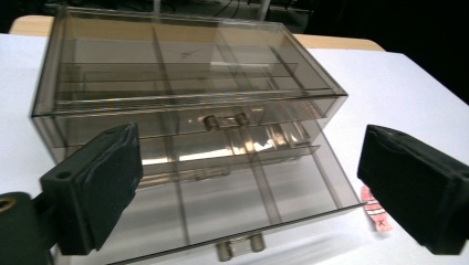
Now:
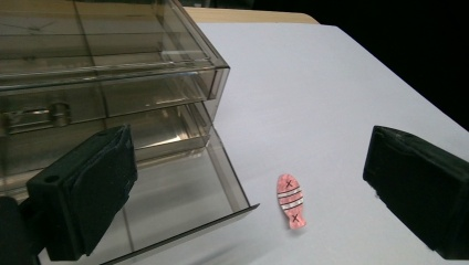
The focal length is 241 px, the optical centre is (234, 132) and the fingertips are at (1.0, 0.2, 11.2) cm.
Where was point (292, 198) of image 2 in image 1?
[377, 206]
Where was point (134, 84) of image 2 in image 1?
[277, 104]
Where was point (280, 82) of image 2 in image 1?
[355, 105]
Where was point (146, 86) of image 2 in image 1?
[279, 106]
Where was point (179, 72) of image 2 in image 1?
[308, 97]
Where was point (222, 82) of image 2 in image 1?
[338, 105]
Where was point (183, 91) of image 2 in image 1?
[306, 110]
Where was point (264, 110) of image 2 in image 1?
[345, 129]
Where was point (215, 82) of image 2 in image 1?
[332, 105]
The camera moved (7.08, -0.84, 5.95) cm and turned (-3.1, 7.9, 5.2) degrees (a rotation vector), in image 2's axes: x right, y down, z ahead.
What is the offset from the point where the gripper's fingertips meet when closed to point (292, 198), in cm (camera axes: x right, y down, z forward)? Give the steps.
Match in image 1: (377, 206)
Lens distortion: small
Corrected for the turn = (377, 206) rotated by (3.1, -7.9, -5.2) degrees = (339, 177)
Shift in x = 339 − 292 = 47 px
Pixels from centre = 339 − 234 = 105 px
Depth = (focal length × move right − pixels from centre × move ahead) ÷ shift = (241 × 7.08 − 105 × 5.95) ÷ 47 = (1706.28 − 624.75) ÷ 47 = 1081.53 ÷ 47 = 23.0 cm
Right of the camera = (x − centre x) × depth ÷ focal length = (292 − 234) × 23.0 ÷ 241 = 5.5 cm
Down from the camera = (y − centre y) × depth ÷ focal length = (198 − 132) × 23.0 ÷ 241 = 6.3 cm
From the fingertips = (right, down, depth) − fingertips = (5.5, 6.3, 23.0) − (1.0, 0.2, 11.2) = (4.5, 6.1, 11.8) cm
Would closing now pinch that exact spot? no
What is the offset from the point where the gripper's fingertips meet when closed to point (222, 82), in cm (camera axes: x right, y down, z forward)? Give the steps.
Match in image 1: (338, 105)
Lens distortion: small
Corrected for the turn = (338, 105) rotated by (3.1, -7.9, -5.2) degrees = (298, 86)
Shift in x = 298 − 222 = 76 px
Pixels from centre = 298 − 234 = 64 px
Depth = (focal length × move right − pixels from centre × move ahead) ÷ shift = (241 × 7.08 − 64 × 5.95) ÷ 76 = (1706.28 − 380.8) ÷ 76 = 1325.48 ÷ 76 = 17.4 cm
Right of the camera = (x − centre x) × depth ÷ focal length = (222 − 234) × 17.4 ÷ 241 = -0.9 cm
Down from the camera = (y − centre y) × depth ÷ focal length = (82 − 132) × 17.4 ÷ 241 = -3.6 cm
From the fingertips = (right, down, depth) − fingertips = (-0.9, -3.6, 17.4) − (1.0, 0.2, 11.2) = (-1.9, -3.8, 6.2) cm
Would closing now pinch that exact spot? no
